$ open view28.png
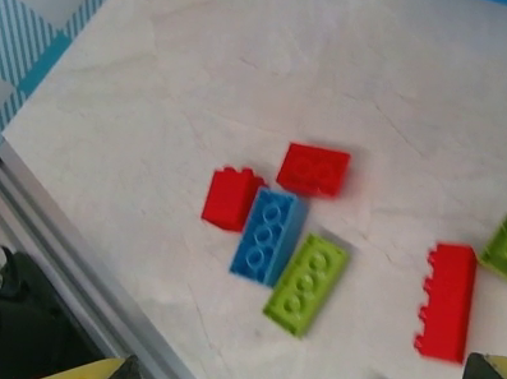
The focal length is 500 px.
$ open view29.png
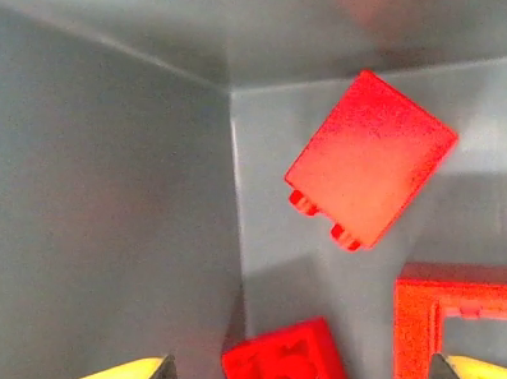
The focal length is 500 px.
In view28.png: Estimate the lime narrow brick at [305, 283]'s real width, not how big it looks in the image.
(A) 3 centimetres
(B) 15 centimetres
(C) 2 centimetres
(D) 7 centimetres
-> A
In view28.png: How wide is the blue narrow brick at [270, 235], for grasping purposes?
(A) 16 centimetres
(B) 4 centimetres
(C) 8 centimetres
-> B
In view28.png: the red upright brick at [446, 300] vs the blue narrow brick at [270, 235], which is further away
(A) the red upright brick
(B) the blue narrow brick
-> B
